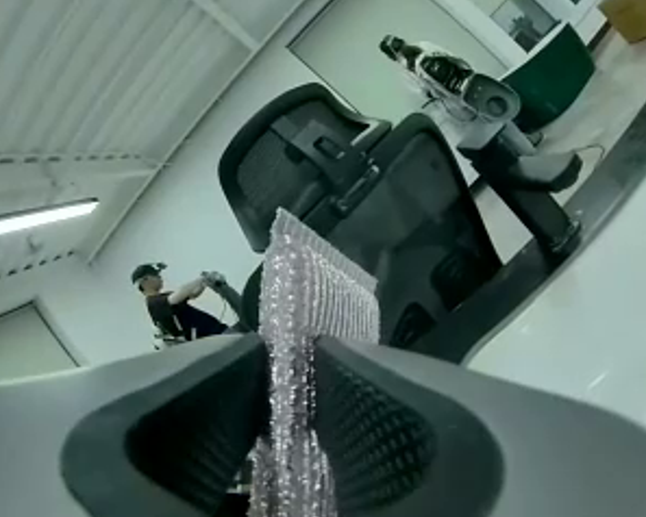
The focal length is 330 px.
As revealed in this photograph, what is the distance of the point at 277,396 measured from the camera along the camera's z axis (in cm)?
11.3

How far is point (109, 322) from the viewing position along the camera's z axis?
3.963m

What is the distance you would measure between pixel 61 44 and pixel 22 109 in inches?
22.37

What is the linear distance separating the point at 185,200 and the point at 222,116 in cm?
114.0

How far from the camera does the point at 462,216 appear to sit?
26.14 inches

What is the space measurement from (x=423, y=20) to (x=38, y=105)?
3776mm

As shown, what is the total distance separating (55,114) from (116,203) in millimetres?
1999

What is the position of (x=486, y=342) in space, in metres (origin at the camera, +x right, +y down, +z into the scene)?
(0.192, 0.105, 0.381)

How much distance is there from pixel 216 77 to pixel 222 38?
21.05 inches

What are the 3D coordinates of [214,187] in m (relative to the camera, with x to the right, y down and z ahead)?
(-1.289, -0.807, 3.684)

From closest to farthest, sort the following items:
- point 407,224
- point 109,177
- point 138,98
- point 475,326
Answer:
point 475,326
point 407,224
point 138,98
point 109,177

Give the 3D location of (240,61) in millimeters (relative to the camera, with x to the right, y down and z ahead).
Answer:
(-901, -2125, 3074)

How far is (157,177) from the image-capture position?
12.203 ft

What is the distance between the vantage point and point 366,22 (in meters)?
2.994

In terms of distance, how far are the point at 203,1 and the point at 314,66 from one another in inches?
61.77

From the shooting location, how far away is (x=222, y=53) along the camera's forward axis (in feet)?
9.585

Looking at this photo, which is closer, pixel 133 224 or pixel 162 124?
pixel 162 124

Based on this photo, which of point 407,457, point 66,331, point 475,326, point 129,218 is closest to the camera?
point 407,457

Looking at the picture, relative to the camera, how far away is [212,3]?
1.972 metres

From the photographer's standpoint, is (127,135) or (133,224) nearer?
(127,135)

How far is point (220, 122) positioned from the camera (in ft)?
11.317

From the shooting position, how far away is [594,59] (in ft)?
7.784

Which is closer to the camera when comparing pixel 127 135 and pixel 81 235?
pixel 127 135
